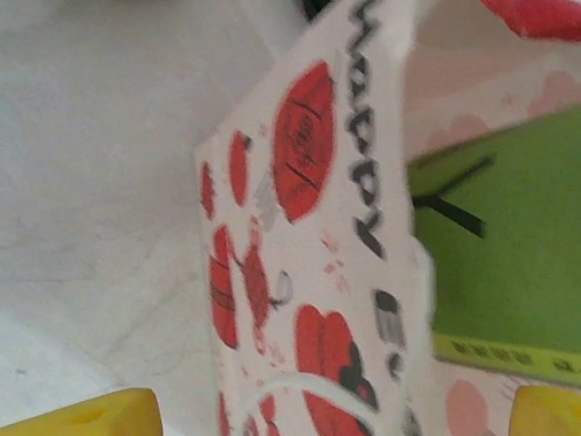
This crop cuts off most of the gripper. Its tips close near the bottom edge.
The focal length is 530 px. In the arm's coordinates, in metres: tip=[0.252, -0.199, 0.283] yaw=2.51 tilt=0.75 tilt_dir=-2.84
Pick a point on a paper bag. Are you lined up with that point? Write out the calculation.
Paper bag: pixel (324, 129)
Spot straight below the gripper: (120, 321)
Error right in the picture ≈ 0.023 m
Error up in the picture ≈ 0.067 m
Picture right, in the arm's axes = (cos(yaw), sin(yaw)) = (cos(2.51), sin(2.51)) = (-0.807, 0.590)
Picture up, in the arm's axes = (-sin(yaw), cos(yaw)) = (-0.590, -0.807)
Move = error right × picture right + error up × picture up = 0.023 × (-0.807, 0.590) + 0.067 × (-0.590, -0.807) = (-0.058, -0.040) m
New position = tip + move = (0.252, -0.199) + (-0.058, -0.040) = (0.194, -0.239) m
Distance to move = √((-0.058)² + (-0.040)²) = 0.070 m
Lined up (within 0.02 m)? 0.070 ≥ 0.02, so no
